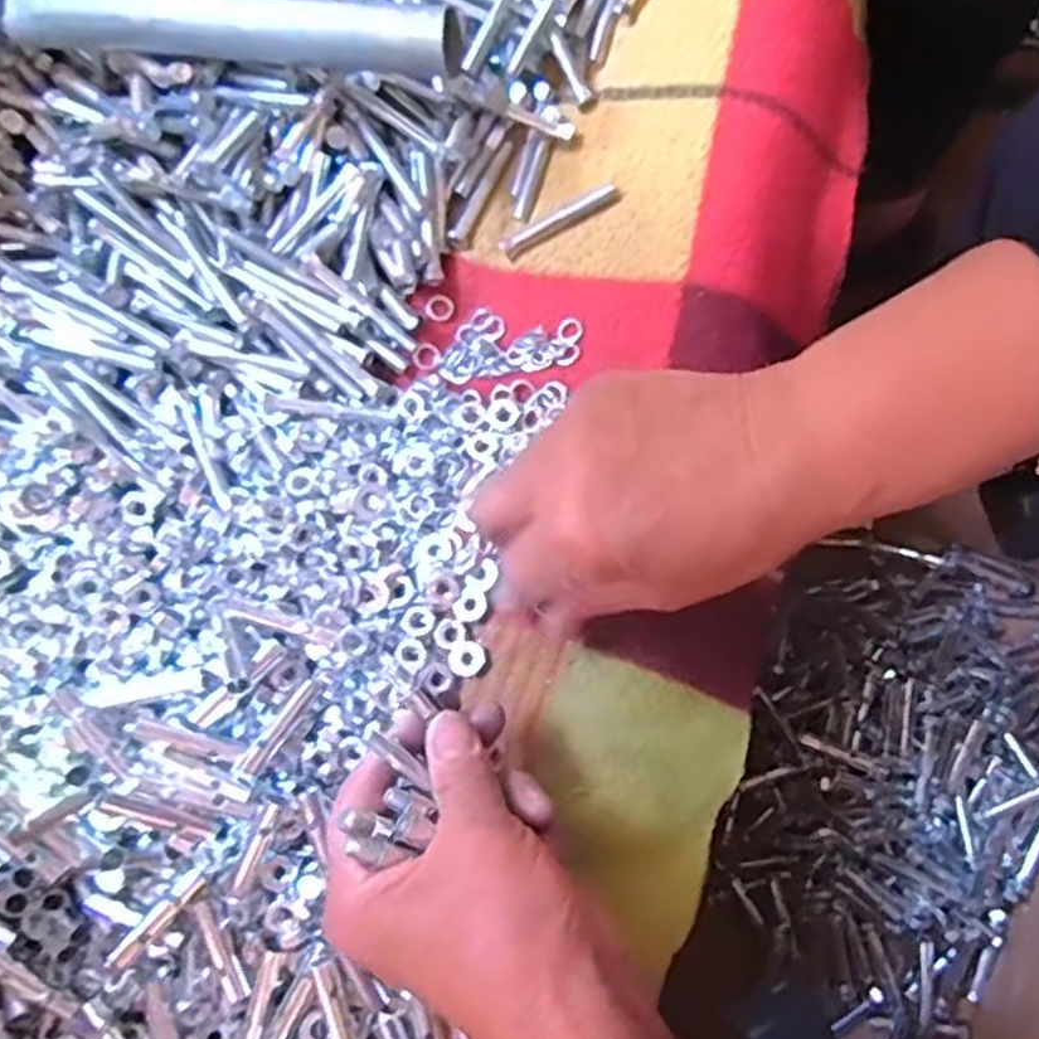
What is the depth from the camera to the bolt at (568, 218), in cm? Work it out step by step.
Edges: (502, 252), (618, 188)
Real size across the line of sight ≈ 5.9 cm
Apparent size = √((618 - 502)² + (252 - 188)²) = 132 px
Focal length ≈ 870 px
Distance from the camera = focal length · real size / apparent size = 870 · 5.9 / 132 = 38.9 cm
